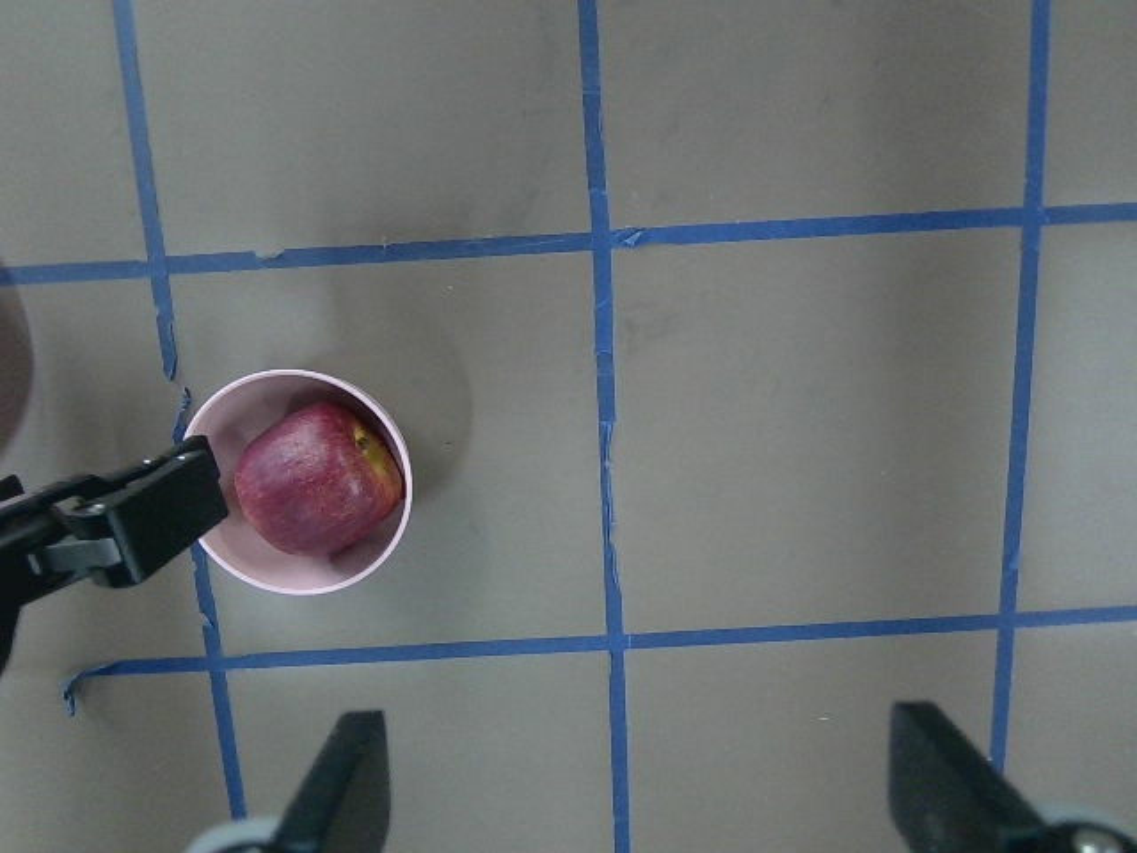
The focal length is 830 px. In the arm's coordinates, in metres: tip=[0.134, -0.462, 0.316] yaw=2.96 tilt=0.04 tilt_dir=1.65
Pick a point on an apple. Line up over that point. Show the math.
Apple: pixel (317, 478)
Spot straight below the gripper: (592, 453)
Gap right in the picture ≈ -0.140 m
Gap up in the picture ≈ 0.001 m
Picture right, in the arm's axes = (cos(yaw), sin(yaw)) = (cos(2.96), sin(2.96)) = (-0.984, 0.181)
Picture up, in the arm's axes = (-sin(yaw), cos(yaw)) = (-0.181, -0.984)
Move = gap right · picture right + gap up · picture up = -0.140 · (-0.984, 0.181) + 0.001 · (-0.181, -0.984) = (0.138, -0.026) m
Target = tip + move = (0.134, -0.462) + (0.138, -0.026) = (0.272, -0.488) m
Distance to move = √(0.138² + (-0.026)²) = 0.140 m
Lined up before moving (within 0.02 m)? 0.140 ≥ 0.02, so no
